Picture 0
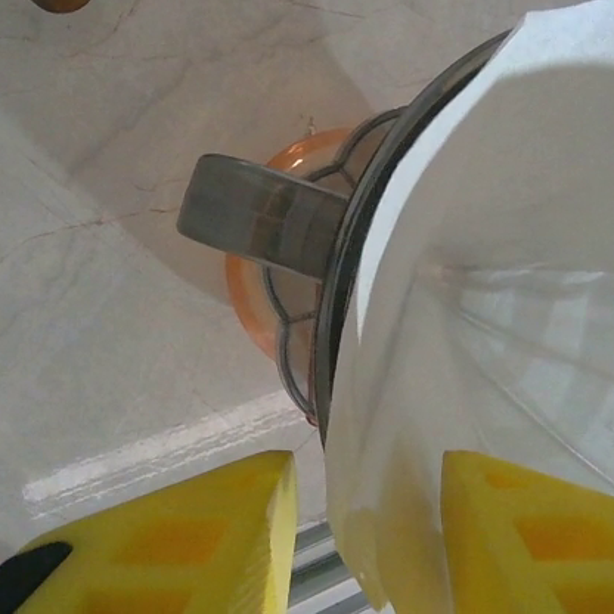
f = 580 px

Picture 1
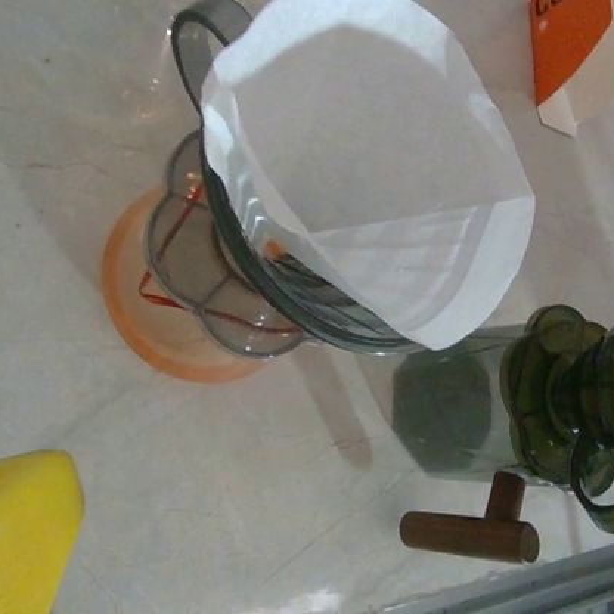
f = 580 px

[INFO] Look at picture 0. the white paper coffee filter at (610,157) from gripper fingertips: 3 inches
